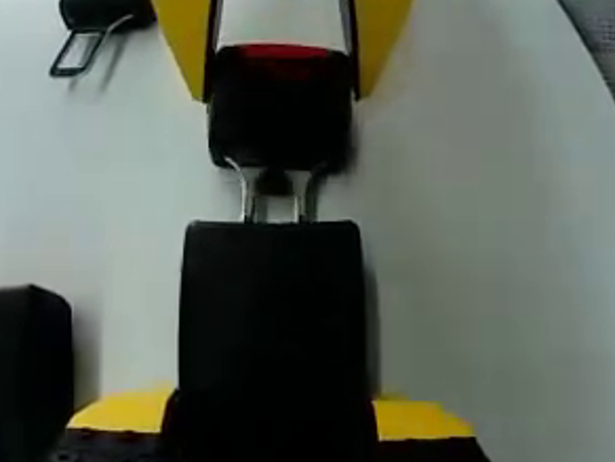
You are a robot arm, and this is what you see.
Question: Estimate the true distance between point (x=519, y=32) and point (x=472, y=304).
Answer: Approximately 6.0 inches

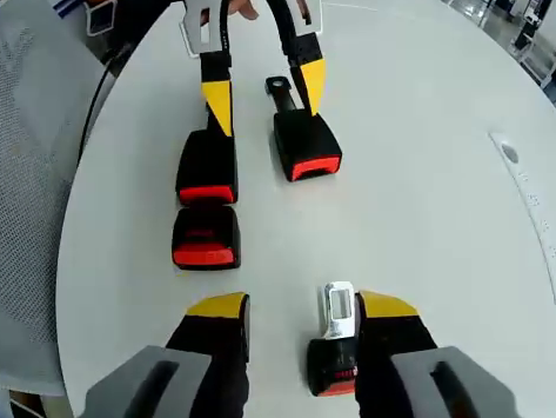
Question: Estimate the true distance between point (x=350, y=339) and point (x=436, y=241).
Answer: Approximately 5.1 inches

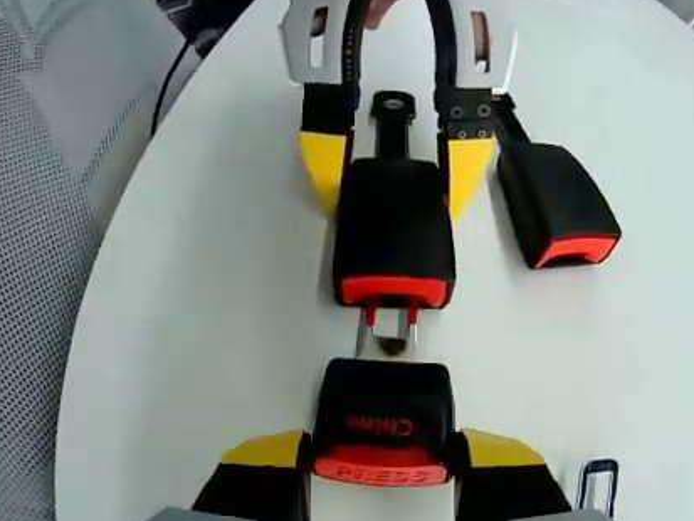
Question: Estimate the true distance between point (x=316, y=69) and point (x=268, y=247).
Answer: Approximately 3.5 inches

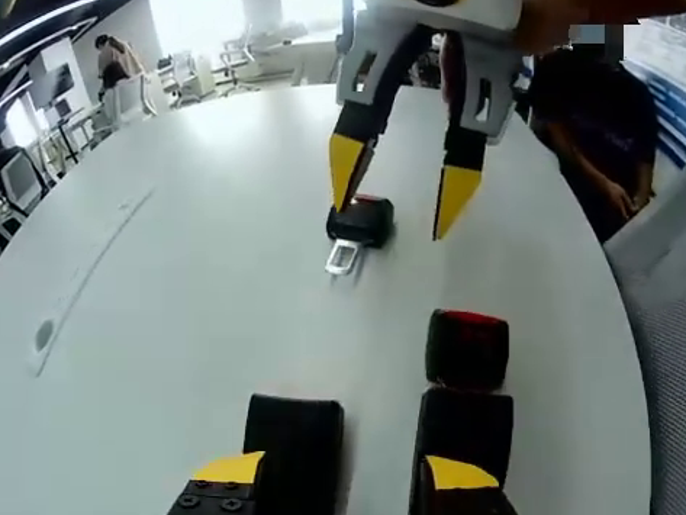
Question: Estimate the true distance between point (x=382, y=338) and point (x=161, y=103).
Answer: Approximately 141.4 inches

